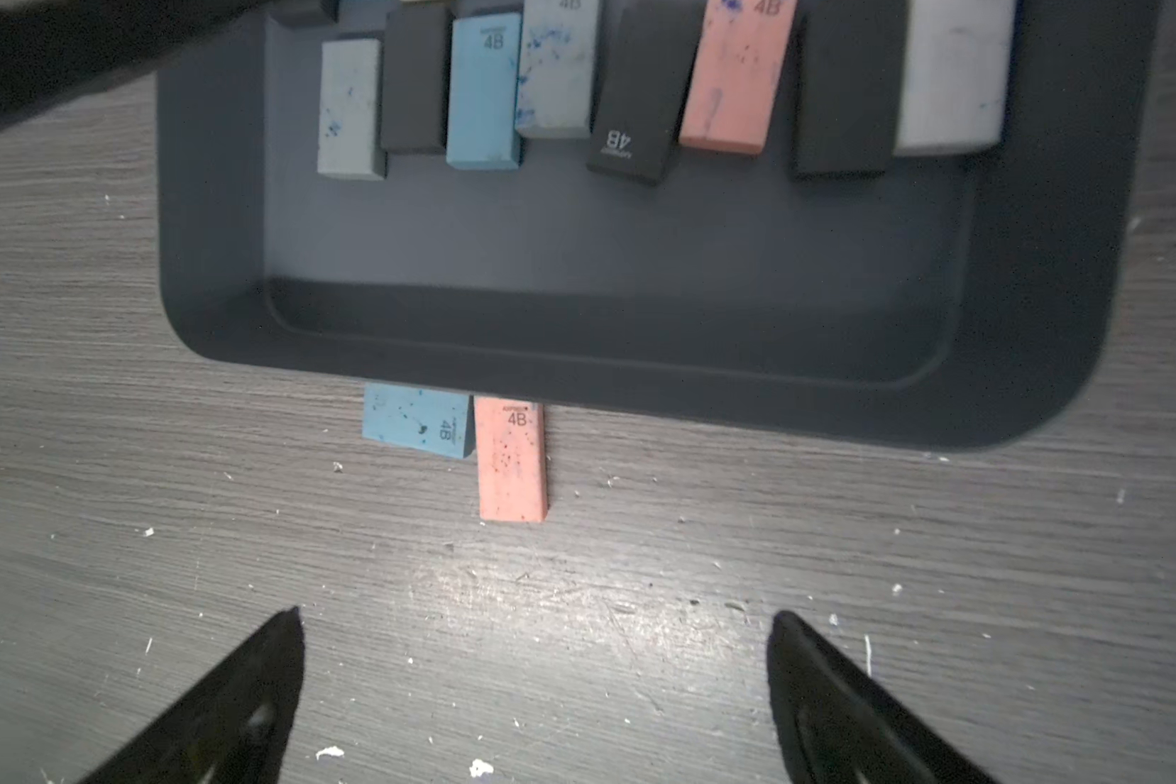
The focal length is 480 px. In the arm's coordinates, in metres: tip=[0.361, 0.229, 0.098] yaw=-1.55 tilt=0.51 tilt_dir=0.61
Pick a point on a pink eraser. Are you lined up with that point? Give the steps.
Pink eraser: pixel (511, 460)
Spot straight below the gripper: (616, 501)
Offset right in the picture ≈ -0.036 m
Offset up in the picture ≈ 0.014 m
Picture right, in the arm's axes = (cos(yaw), sin(yaw)) = (cos(-1.55), sin(-1.55)) = (0.021, -1.000)
Picture up, in the arm's axes = (-sin(yaw), cos(yaw)) = (1.000, 0.021)
Move = offset right * picture right + offset up * picture up = -0.036 * (0.021, -1.000) + 0.014 * (1.000, 0.021) = (0.013, 0.036) m
New position = tip + move = (0.361, 0.229) + (0.013, 0.036) = (0.374, 0.265) m
Length of the move = sqrt(0.013^2 + 0.036^2) = 0.038 m
Lined up (within 0.02 m)? 0.038 >= 0.02, so no
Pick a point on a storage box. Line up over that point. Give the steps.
Storage box: pixel (622, 367)
Spot straight below the gripper: (616, 501)
Offset right in the picture ≈ 0.003 m
Offset up in the picture ≈ 0.045 m
Picture right, in the arm's axes = (cos(yaw), sin(yaw)) = (cos(-1.55), sin(-1.55)) = (0.021, -1.000)
Picture up, in the arm's axes = (-sin(yaw), cos(yaw)) = (1.000, 0.021)
Move = offset right * picture right + offset up * picture up = 0.003 * (0.021, -1.000) + 0.045 * (1.000, 0.021) = (0.045, -0.002) m
New position = tip + move = (0.361, 0.229) + (0.045, -0.002) = (0.406, 0.227) m
Length of the move = sqrt(0.045^2 + (-0.002)^2) = 0.045 m
Lined up before the move (within 0.02 m)? 0.045 >= 0.02, so no
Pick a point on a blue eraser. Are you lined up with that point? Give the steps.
Blue eraser: pixel (419, 423)
Spot straight below the gripper: (616, 501)
Offset right in the picture ≈ -0.073 m
Offset up in the picture ≈ 0.025 m
Picture right, in the arm's axes = (cos(yaw), sin(yaw)) = (cos(-1.55), sin(-1.55)) = (0.021, -1.000)
Picture up, in the arm's axes = (-sin(yaw), cos(yaw)) = (1.000, 0.021)
Move = offset right * picture right + offset up * picture up = -0.073 * (0.021, -1.000) + 0.025 * (1.000, 0.021) = (0.023, 0.074) m
New position = tip + move = (0.361, 0.229) + (0.023, 0.074) = (0.384, 0.303) m
Length of the move = sqrt(0.023^2 + 0.074^2) = 0.077 m
Lined up (within 0.02 m)? 0.077 >= 0.02, so no
